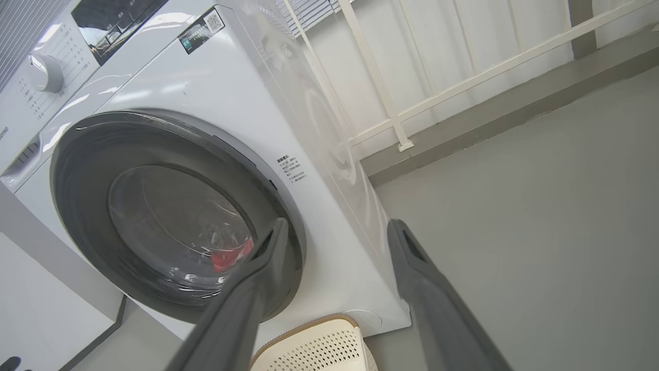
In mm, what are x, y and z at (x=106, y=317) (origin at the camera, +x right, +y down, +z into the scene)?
(-1374, 693, 1513)

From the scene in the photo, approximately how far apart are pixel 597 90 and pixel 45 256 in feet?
9.51

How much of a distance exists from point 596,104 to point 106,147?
1.53 m

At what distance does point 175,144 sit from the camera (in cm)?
36.6

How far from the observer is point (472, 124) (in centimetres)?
117.3

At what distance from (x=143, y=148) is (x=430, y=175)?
3.542 ft

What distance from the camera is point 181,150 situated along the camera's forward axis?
14.72 inches

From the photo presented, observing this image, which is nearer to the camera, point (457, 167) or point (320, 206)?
point (320, 206)

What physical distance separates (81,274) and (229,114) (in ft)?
6.25

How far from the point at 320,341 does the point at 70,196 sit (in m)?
0.59

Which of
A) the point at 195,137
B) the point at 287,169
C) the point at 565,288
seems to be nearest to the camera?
the point at 195,137

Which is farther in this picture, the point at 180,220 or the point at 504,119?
the point at 504,119

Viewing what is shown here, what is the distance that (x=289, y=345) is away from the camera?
617 mm

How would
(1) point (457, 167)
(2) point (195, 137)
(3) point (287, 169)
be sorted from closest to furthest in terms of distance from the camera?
(2) point (195, 137) → (3) point (287, 169) → (1) point (457, 167)

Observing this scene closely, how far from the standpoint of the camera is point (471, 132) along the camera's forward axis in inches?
44.94

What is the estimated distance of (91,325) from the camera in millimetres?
1492

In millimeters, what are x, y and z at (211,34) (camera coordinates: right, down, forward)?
(-153, -226, 326)

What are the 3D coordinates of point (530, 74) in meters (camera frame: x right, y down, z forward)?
(1.019, -0.664, 1.227)

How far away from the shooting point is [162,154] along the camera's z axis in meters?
0.39

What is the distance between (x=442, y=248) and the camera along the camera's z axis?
30.64 inches

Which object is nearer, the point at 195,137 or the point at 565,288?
the point at 195,137

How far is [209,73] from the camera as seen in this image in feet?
1.15

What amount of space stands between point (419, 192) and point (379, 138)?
0.49m
